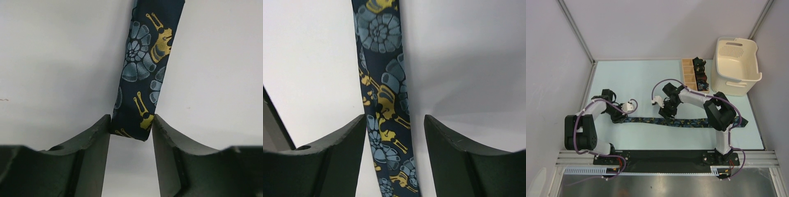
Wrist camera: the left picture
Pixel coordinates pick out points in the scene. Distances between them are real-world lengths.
### How far off is pixel <140, 88> from pixel <11, 14>? Roughly is fine.
123 millimeters.

### Please identify which of pixel <143, 102> and pixel <228, 77> is nearest the camera.
Pixel <143, 102>.

### distance camera pixel <76, 70>
Roughly is fine.
150 millimeters.

### how far pixel <76, 70> from pixel <147, 35>
Roughly is fine.
72 millimeters.

### I'd like the distance from the camera to pixel <140, 88>. Roughly is fine.
129 millimeters.

### depth from camera for pixel <11, 14>
Roughly is fine.
136 millimeters.

